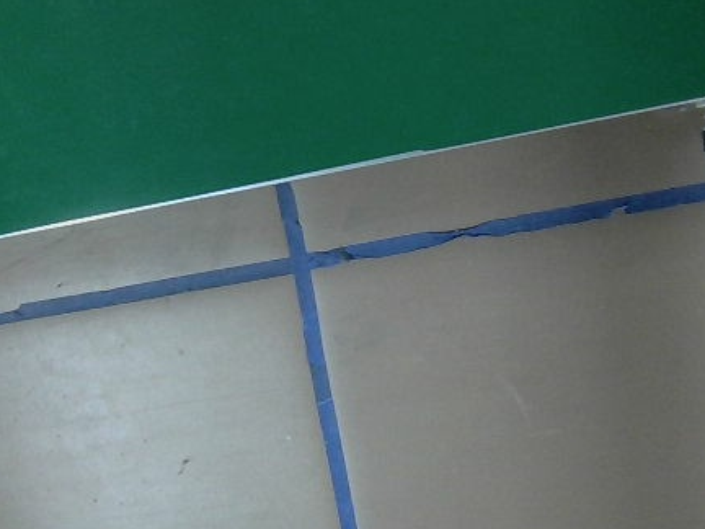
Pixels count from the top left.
the depth at the taped brown table @ column 519, row 454? Roughly is fine. Reply in plain English. Write "can't see it" for anything that's not in the picture. -> Roughly 45 centimetres from the viewpoint.
How much extra depth does the surface at column 596, row 426 have over the surface at column 407, row 0? Roughly is fine. Reply in plain English. -> It's 10 centimetres farther away.
